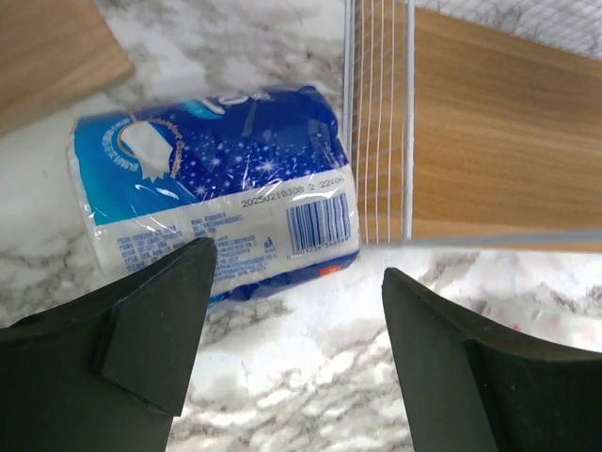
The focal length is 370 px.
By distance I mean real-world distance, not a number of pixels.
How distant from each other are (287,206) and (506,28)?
31.7cm

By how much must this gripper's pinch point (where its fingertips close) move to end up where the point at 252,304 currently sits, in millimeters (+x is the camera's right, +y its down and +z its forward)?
(-29, 32, 104)

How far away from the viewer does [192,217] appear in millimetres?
139

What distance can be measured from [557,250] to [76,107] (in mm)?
402

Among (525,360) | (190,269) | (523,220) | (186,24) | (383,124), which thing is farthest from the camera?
(523,220)

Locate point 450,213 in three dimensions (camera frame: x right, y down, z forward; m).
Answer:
(0.117, -0.014, 0.292)

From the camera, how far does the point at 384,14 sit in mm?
278

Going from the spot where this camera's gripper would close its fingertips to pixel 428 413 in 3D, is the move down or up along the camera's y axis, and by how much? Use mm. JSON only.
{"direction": "down", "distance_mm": 33}

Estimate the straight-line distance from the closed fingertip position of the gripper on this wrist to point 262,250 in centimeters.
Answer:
1.5

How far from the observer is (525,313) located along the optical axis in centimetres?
25.3

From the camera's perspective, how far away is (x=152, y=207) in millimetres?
135

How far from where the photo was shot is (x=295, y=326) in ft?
0.858

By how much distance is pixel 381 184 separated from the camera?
272 millimetres

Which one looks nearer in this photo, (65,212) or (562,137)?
(65,212)

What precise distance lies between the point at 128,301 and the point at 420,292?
3.29 inches

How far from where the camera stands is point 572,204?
0.338 m

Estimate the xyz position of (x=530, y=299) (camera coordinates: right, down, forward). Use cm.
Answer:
(20.9, 6.4, 33.5)

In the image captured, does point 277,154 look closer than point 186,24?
Yes

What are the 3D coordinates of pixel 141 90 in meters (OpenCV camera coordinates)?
(-0.103, -0.089, 0.233)

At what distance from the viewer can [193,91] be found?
0.799 ft

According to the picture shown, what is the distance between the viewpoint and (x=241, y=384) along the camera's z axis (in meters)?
0.248

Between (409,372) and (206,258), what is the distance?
0.268ft

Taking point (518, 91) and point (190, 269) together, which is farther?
point (518, 91)

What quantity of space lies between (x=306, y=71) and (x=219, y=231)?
0.177 metres

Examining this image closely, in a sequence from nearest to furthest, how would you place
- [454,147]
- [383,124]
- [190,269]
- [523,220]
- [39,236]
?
[190,269]
[39,236]
[383,124]
[454,147]
[523,220]

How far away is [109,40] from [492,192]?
0.299 m

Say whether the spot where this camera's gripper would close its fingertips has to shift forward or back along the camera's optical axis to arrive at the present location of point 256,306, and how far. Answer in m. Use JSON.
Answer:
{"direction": "forward", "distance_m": 0.104}
